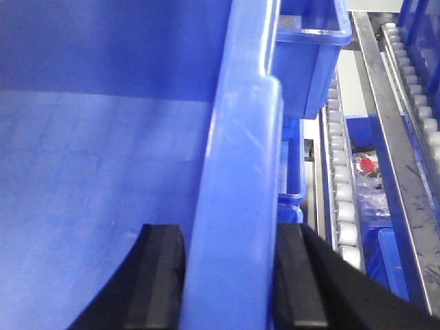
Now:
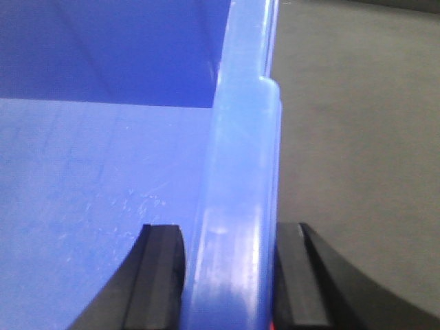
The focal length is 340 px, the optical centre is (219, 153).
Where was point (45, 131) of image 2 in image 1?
[43, 124]
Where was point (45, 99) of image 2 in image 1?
[43, 90]
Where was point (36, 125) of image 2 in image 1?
[34, 118]
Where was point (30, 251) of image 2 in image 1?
[29, 246]
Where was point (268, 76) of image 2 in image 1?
[270, 72]
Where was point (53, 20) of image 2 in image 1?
[48, 9]
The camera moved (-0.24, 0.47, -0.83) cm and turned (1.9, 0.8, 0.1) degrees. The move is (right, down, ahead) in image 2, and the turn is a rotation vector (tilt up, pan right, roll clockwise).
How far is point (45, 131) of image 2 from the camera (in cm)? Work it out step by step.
In image 1: (43, 124)
Lens distortion: small
Without the rotation = (43, 124) rotated by (-1.9, -0.8, -0.1) degrees = (37, 135)
Shift in x = 37 - 45 = -8 px, too small to triangulate
Estimated depth ≈ 31.2 cm
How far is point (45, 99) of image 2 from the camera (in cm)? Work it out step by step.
In image 1: (43, 90)
Lens distortion: small
Without the rotation = (43, 90) rotated by (-1.9, -0.8, -0.1) degrees = (38, 101)
Shift in x = 38 - 45 = -7 px, too small to triangulate
Estimated depth ≈ 33.5 cm
